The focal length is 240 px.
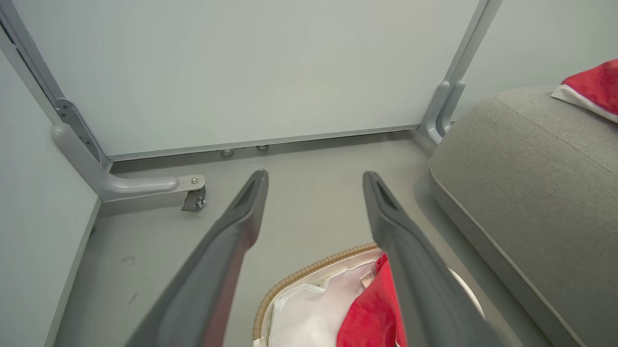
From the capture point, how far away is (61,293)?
1.110 ft

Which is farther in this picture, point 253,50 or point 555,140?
point 253,50

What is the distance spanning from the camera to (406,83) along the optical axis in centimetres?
68.0

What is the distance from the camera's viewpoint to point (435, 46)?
0.626m

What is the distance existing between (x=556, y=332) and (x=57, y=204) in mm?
868

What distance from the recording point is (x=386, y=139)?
0.863m

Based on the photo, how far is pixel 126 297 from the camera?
0.426 metres

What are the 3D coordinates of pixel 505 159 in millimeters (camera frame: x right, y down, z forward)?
(354, -12, 415)

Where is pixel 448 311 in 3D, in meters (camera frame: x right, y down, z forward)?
(0.033, 0.035, 0.055)

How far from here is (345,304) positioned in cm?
40.7

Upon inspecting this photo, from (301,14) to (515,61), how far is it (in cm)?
74.6

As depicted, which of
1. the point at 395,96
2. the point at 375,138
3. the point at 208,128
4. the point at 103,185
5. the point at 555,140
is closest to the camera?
the point at 555,140

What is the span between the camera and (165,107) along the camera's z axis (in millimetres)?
527

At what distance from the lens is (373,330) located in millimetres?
340

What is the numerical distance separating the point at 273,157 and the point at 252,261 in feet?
1.096

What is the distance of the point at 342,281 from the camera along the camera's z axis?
15.89 inches

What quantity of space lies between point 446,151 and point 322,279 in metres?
0.399

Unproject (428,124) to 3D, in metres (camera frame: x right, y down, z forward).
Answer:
(0.405, -0.141, 0.797)

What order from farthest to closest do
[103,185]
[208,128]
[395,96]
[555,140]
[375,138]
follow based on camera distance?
[375,138], [395,96], [208,128], [103,185], [555,140]

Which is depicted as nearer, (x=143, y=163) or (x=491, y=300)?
(x=491, y=300)

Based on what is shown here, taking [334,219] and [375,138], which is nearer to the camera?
[334,219]

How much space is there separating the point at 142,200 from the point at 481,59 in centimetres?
103.4

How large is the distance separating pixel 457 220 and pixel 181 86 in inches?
27.24
